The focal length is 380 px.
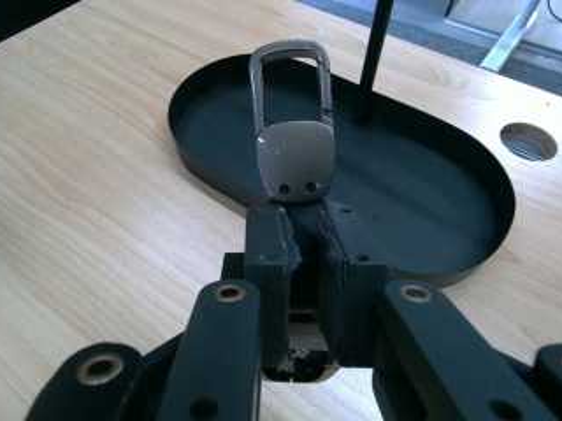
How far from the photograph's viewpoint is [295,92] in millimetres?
389

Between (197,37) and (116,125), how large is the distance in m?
0.160

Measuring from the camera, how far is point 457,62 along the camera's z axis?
0.432m

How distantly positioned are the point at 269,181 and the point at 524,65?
177.1cm

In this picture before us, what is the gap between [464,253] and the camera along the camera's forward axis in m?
0.291

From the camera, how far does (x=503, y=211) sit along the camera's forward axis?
11.70 inches

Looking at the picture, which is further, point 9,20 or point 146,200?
point 9,20

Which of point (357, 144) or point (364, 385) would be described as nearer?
point (364, 385)

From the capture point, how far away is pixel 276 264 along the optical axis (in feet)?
0.250

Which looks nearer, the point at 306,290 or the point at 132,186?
the point at 306,290

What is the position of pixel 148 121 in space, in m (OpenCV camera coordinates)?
(-0.128, -0.086, 0.364)

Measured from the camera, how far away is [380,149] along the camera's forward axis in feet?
1.141

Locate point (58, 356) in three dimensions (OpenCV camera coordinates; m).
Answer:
(-0.145, 0.096, 0.242)

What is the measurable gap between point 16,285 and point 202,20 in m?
0.363

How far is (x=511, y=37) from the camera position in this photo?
5.035ft

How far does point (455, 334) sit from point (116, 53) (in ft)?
1.523

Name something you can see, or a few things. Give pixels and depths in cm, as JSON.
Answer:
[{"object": "grey metal key clip", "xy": [294, 132], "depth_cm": 11.2}, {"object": "thin black post", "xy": [373, 53], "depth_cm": 29.9}]

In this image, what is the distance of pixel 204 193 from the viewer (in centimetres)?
31.8
